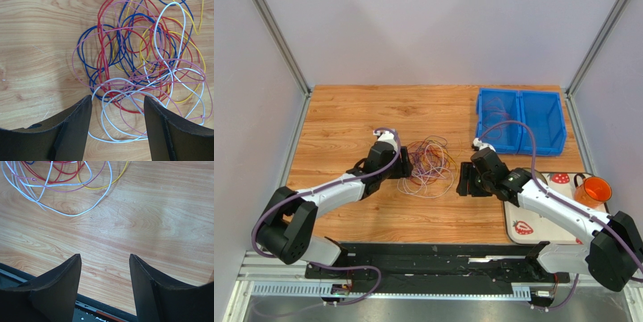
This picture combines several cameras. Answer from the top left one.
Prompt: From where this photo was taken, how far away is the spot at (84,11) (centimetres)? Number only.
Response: 20.3

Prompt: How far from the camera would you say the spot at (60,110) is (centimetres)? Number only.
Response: 19.6

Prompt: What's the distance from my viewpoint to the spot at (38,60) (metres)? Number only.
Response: 0.189

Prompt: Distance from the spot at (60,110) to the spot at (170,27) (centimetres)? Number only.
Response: 21.6

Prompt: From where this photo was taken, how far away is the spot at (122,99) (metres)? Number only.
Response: 0.217

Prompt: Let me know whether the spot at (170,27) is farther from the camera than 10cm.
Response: Yep

